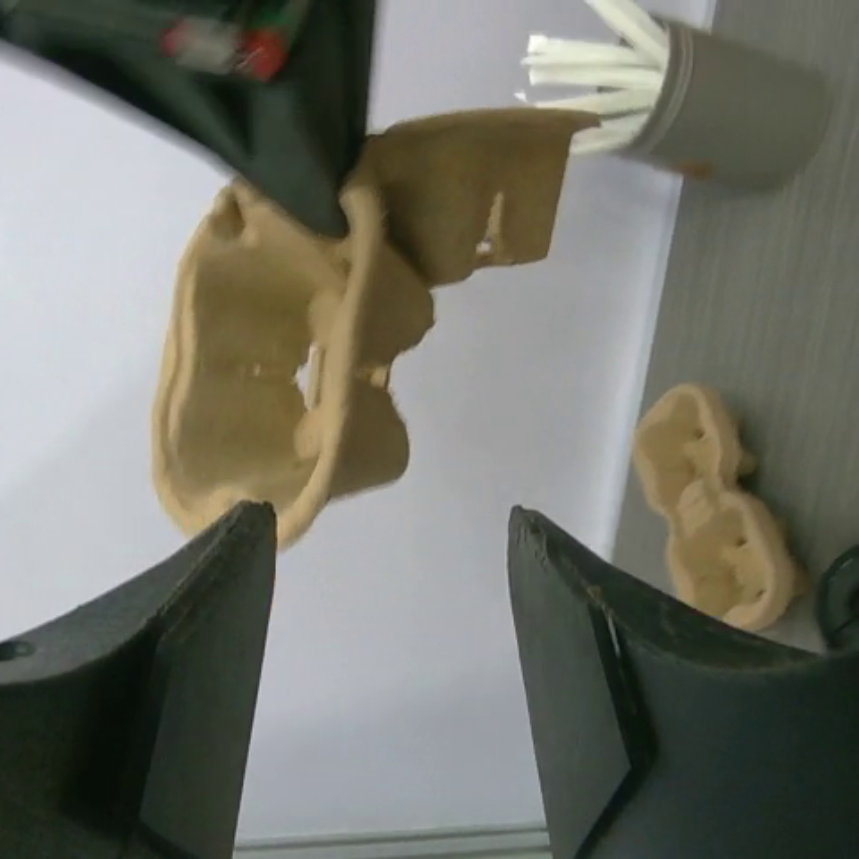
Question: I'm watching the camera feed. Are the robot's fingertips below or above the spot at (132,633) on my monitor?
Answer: In the photo, the robot's fingertips are above the spot at (132,633).

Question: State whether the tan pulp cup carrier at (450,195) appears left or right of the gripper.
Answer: From what I can see, right.

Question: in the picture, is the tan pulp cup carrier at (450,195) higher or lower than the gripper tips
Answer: The tan pulp cup carrier at (450,195) is higher in the picture.

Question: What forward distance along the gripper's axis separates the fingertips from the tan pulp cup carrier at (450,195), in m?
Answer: 0.098 metres or so.

